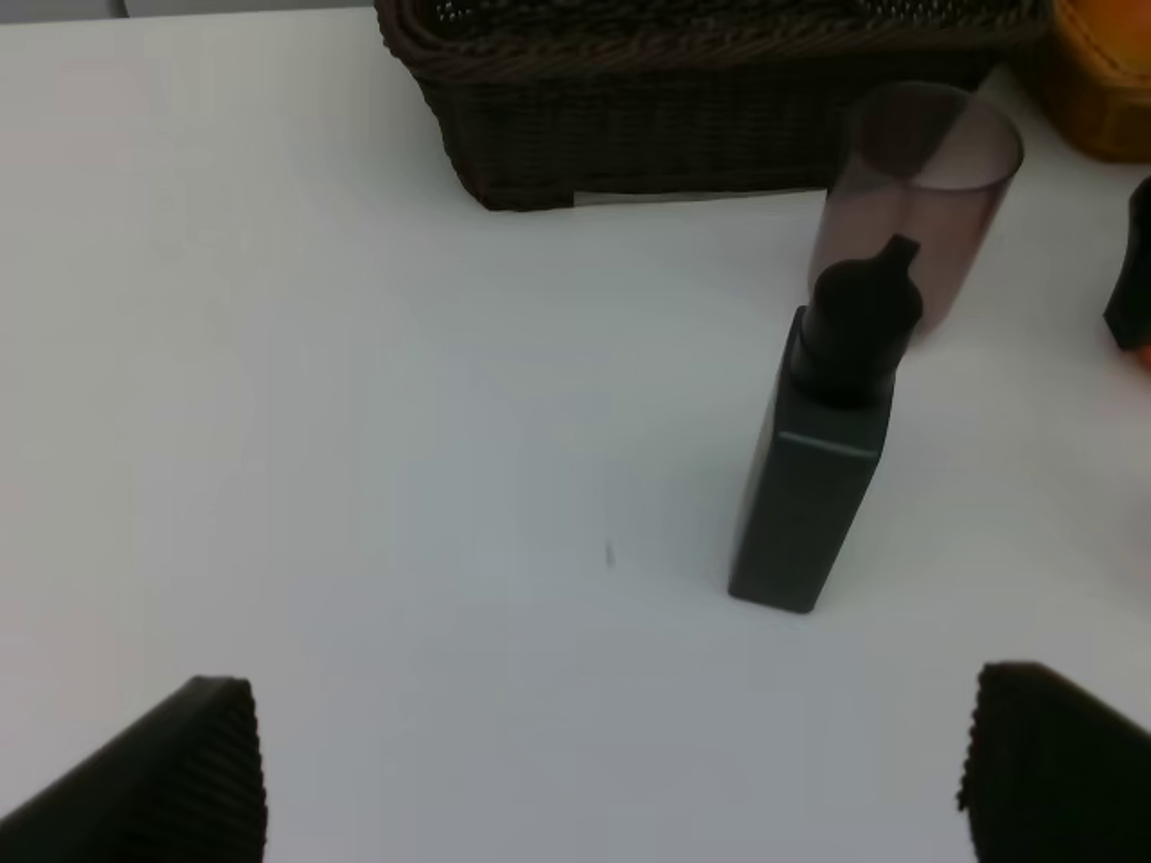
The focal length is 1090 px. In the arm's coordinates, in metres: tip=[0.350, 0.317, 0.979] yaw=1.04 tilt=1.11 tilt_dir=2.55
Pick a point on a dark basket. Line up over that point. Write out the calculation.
Dark basket: at (558, 97)
Going straight down, the gripper lands: below the image
Offset right in the image ≈ 0.004 m
Offset up in the image ≈ 0.356 m
Image right, in the arm's axes = (cos(yaw), sin(yaw)) = (cos(1.04), sin(1.04)) = (0.506, 0.862)
Image up, in the arm's axes = (-sin(yaw), cos(yaw)) = (-0.862, 0.506)
Move = offset right × image right + offset up × image up = 0.004 × (0.506, 0.862) + 0.356 × (-0.862, 0.506) = (-0.305, 0.184) m
New position = tip + move = (0.350, 0.317) + (-0.305, 0.184) = (0.045, 0.501) m
Distance to move = √((-0.305)² + 0.184²) = 0.356 m
Lined up to begin with (within 0.02 m)? 0.356 ≥ 0.02, so no
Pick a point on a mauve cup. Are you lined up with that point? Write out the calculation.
Mauve cup: at (932, 160)
Going straight down, the gripper lands: below the image
Offset right in the image ≈ 0.164 m
Offset up in the image ≈ 0.331 m
Image right, in the arm's axes = (cos(yaw), sin(yaw)) = (cos(1.04), sin(1.04)) = (0.506, 0.862)
Image up, in the arm's axes = (-sin(yaw), cos(yaw)) = (-0.862, 0.506)
Move = offset right × image right + offset up × image up = 0.164 × (0.506, 0.862) + 0.331 × (-0.862, 0.506) = (-0.202, 0.309) m
New position = tip + move = (0.350, 0.317) + (-0.202, 0.309) = (0.148, 0.626) m
Distance to move = √((-0.202)² + 0.309²) = 0.369 m
Lined up (within 0.02 m)? 0.369 ≥ 0.02, so no
